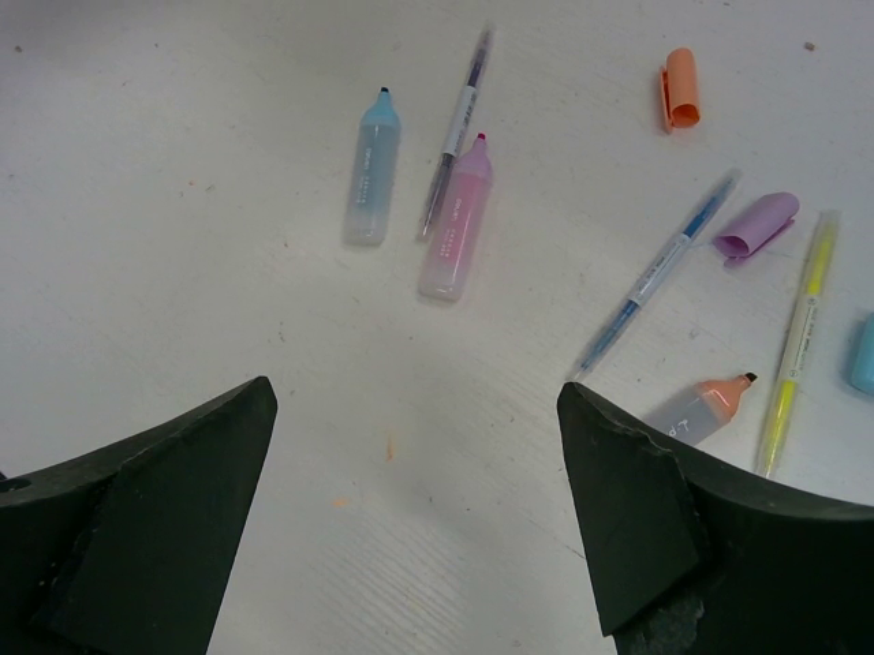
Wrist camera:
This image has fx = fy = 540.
Query: How much do the fingers need to go left or right to get in line with the thin pen at pixel [458, 130]?
Result: Maybe 1.7 centimeters right.
Query: closer to the fingers: the purple cap at pixel [758, 225] or the blue pen at pixel [656, 273]
Result: Closest is the blue pen.
Query: Estimate the straight-line distance from the gripper tips to the blue highlighter at pixel [372, 167].
Result: The gap is 20.4 centimeters.
Query: closer to the fingers: the orange-tipped highlighter at pixel [703, 407] or the orange cap at pixel [680, 88]
Result: The orange-tipped highlighter is closer.
Query: How far sideways must you move the gripper to be aligned with the yellow pen at pixel [795, 341]?
Result: Roughly 19.1 centimeters right.
Query: Side offset from my fingertips to the pink highlighter at pixel [458, 219]?
Result: Should be 1.7 centimeters right.
